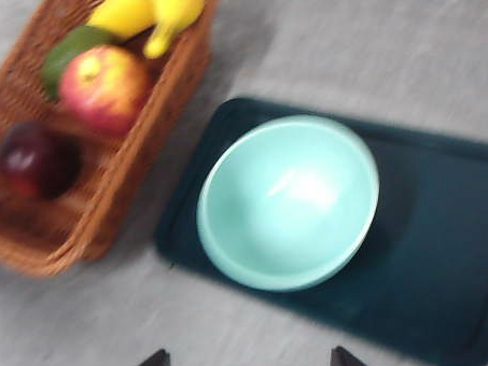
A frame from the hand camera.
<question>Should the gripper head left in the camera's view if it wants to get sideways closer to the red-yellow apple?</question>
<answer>yes</answer>
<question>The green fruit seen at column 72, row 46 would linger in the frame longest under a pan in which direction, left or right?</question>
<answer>left</answer>
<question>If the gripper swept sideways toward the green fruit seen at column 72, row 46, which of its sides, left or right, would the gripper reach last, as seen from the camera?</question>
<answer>left</answer>
